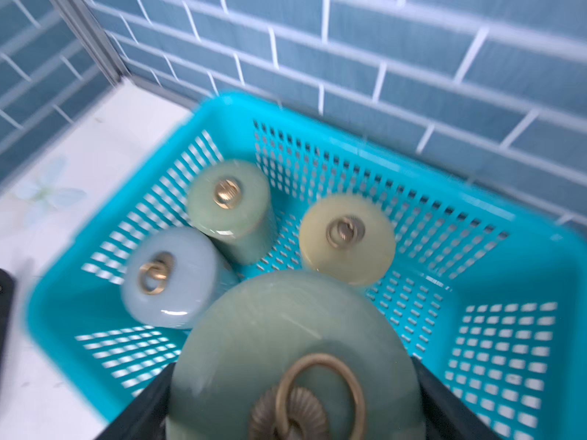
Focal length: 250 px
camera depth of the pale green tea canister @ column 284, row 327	0.073 meters
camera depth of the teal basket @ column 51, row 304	0.183 meters
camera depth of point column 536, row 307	0.197 meters
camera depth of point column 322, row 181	0.277 meters
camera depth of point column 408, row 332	0.265 meters
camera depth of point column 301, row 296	0.078 meters
